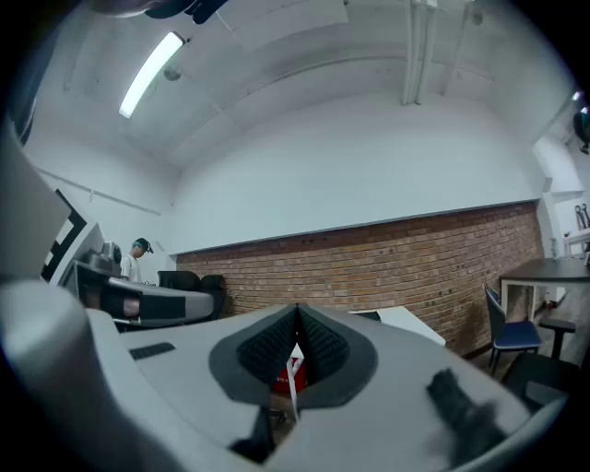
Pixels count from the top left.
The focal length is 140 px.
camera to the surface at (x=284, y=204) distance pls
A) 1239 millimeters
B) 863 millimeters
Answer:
A) 1239 millimeters
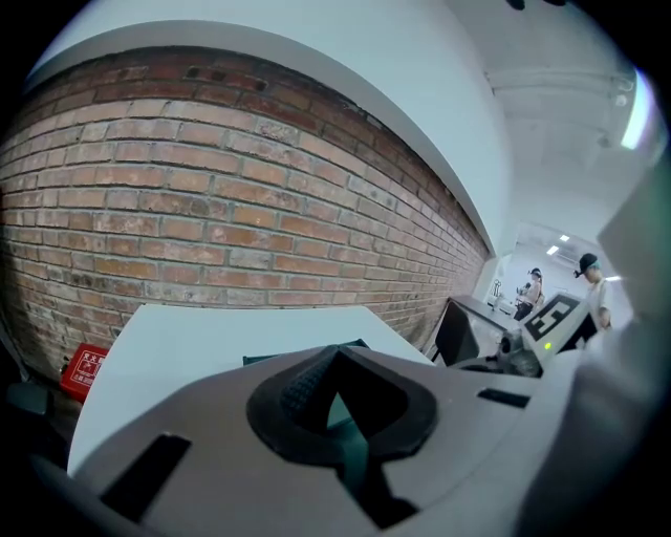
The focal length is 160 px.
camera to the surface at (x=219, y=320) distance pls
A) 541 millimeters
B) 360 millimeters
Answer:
B) 360 millimeters
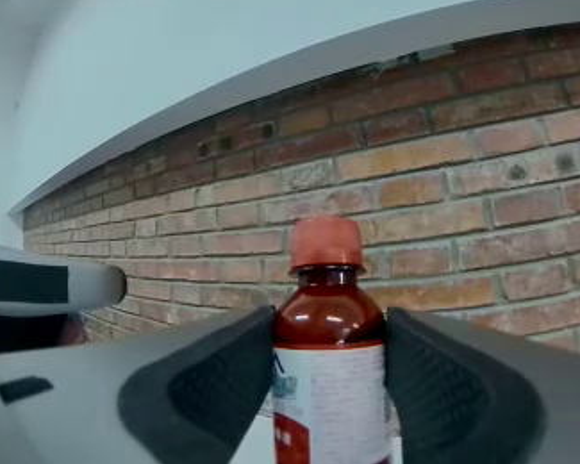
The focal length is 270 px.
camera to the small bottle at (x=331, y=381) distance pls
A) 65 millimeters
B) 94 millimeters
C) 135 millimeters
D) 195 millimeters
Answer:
B) 94 millimeters
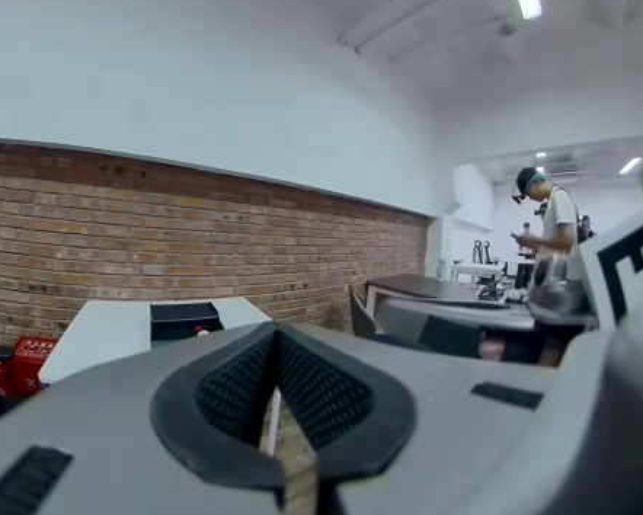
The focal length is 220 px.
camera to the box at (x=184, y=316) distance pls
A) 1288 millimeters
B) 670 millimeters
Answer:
B) 670 millimeters
